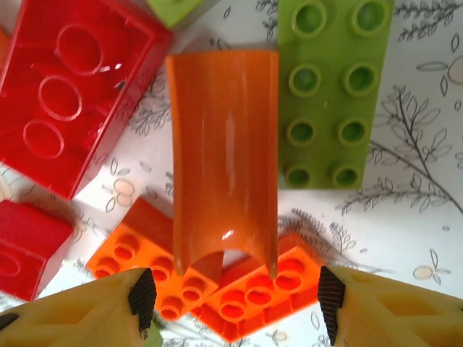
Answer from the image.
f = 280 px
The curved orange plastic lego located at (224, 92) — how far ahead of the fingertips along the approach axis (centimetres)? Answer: 1.7 cm.
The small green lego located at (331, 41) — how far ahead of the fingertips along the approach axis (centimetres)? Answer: 1.9 cm.
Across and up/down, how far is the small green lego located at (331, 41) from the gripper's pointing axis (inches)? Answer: Right by 1.1 in / up by 2.8 in.
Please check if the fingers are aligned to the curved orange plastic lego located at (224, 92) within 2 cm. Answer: No.
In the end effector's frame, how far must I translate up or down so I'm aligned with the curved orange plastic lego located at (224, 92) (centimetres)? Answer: Up by 5.8 cm.
